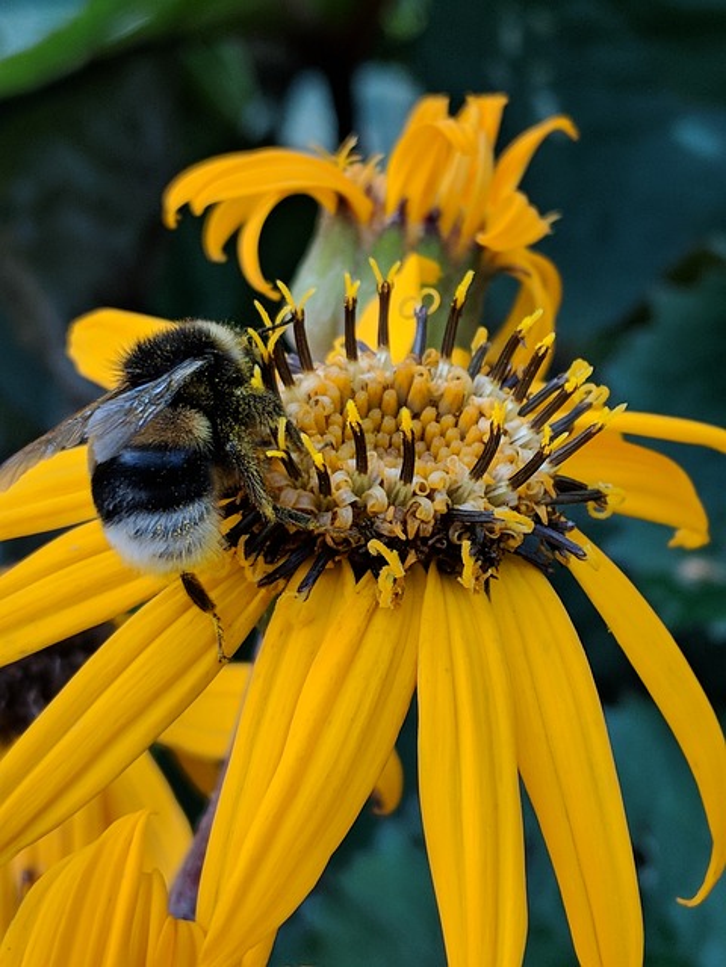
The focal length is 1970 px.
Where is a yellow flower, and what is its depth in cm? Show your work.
Location: (394, 209)
Edges: (164, 206), (554, 218)
Size in the image = √((554 - 164)² + (218 - 206)²) = 390 px
True size ≈ 3.2 cm
Depth = focal length × true size / size in the image = 1970 × 3.2 / 390 = 16.2 cm
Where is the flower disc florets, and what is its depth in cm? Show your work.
Location: (422, 458)
Edges: (238, 506), (604, 425)
Size in the image = √((604 - 238)² + (506 - 425)²) = 375 px
True size ≈ 2.6 cm
Depth = focal length × true size / size in the image = 1970 × 2.6 / 375 = 13.7 cm
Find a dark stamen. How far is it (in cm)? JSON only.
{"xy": [383, 313], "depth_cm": 14.5}
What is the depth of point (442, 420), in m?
0.138
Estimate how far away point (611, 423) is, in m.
0.138
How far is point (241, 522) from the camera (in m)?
0.131
